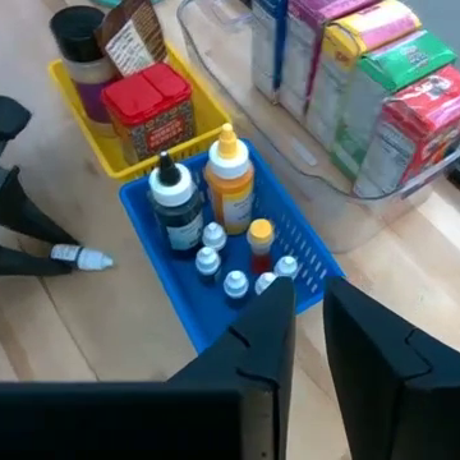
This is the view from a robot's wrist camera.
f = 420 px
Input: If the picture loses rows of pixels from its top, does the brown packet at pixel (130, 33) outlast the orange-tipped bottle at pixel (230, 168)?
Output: no
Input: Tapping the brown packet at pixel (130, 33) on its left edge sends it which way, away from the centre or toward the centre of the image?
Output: toward the centre
